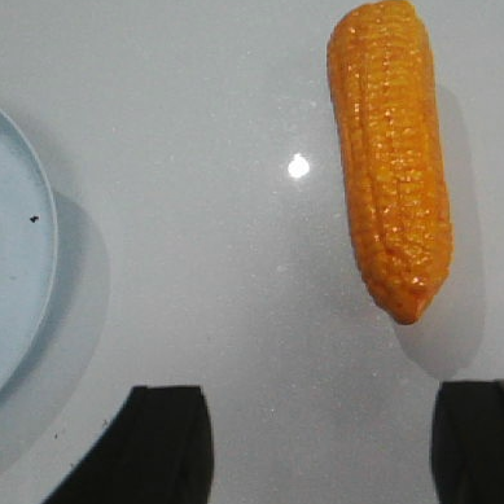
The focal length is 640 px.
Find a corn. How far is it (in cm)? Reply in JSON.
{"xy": [380, 64], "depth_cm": 25.0}
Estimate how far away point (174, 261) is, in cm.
29.5
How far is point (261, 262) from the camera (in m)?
0.28
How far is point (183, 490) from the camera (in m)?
0.09
